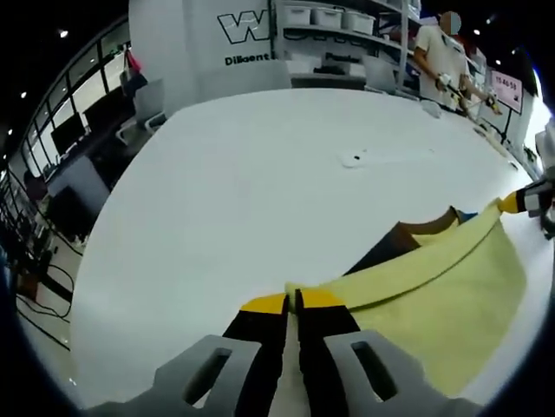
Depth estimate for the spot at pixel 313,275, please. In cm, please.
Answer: Approximately 15.2 centimeters
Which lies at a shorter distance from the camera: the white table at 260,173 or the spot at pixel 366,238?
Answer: The spot at pixel 366,238
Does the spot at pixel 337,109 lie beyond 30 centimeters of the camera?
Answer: Yes
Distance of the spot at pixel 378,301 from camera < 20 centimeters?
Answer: Yes
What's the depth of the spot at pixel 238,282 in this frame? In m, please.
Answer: Approximately 0.150 meters
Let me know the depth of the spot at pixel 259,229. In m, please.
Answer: Approximately 0.189 meters
